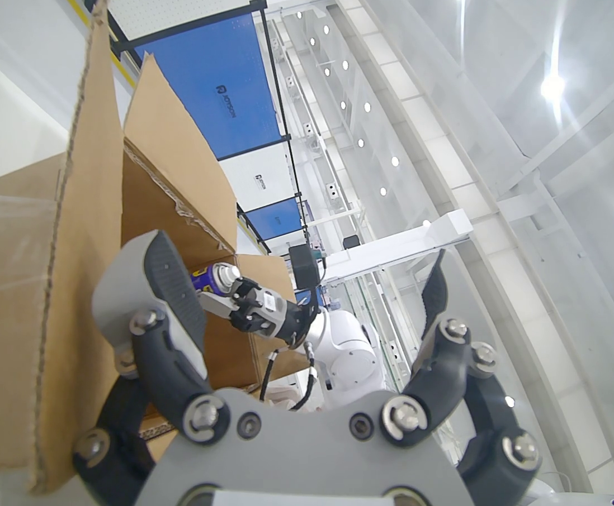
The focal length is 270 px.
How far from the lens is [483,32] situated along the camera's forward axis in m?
3.891

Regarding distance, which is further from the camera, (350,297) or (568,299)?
(350,297)

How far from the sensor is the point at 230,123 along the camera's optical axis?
2.616 m

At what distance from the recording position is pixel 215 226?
16.29 inches

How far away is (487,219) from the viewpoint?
4630 millimetres

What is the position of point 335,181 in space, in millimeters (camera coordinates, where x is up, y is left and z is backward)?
(2040, -811, -7484)

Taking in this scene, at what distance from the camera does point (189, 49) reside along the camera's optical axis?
6.212 feet

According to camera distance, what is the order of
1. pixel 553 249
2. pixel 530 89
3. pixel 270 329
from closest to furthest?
1. pixel 270 329
2. pixel 530 89
3. pixel 553 249

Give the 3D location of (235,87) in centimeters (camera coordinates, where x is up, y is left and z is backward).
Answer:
(148.8, 64.0, -227.9)

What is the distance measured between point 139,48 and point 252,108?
3.330 ft

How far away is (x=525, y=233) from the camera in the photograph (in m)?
4.429

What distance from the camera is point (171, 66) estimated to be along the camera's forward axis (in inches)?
77.69

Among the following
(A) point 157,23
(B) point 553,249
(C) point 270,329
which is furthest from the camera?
(B) point 553,249

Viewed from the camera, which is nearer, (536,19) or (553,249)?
(536,19)

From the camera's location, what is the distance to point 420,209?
5.926 metres

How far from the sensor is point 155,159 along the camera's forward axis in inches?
10.23

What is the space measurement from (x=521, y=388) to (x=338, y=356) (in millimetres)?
6137

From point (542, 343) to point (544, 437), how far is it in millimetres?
1858

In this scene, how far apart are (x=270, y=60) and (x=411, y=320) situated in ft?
21.400

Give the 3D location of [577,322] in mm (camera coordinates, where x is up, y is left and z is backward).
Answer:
(-1142, -4369, -4083)

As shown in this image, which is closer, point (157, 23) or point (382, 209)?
point (157, 23)

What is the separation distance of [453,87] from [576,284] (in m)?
4.028

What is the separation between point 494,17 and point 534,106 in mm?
1552
